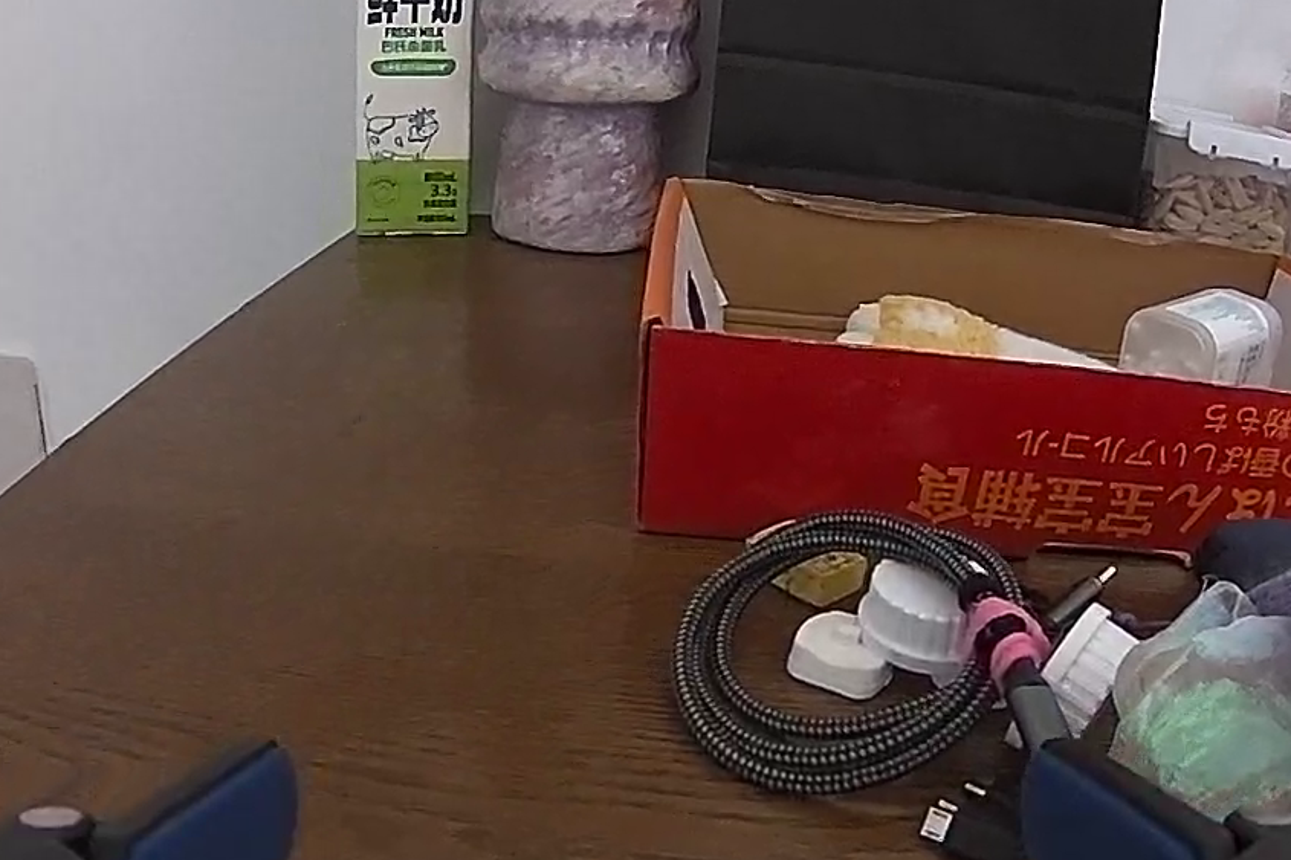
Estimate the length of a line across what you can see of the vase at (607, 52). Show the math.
Physical span ≈ 12.5 cm
Opposite edges: (480, 48), (694, 55)
Span in pixels = sqrt((694 - 480)^2 + (55 - 48)^2) = 214 px
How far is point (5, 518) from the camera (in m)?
0.351
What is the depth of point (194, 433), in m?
0.420
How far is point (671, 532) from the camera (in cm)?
37.0
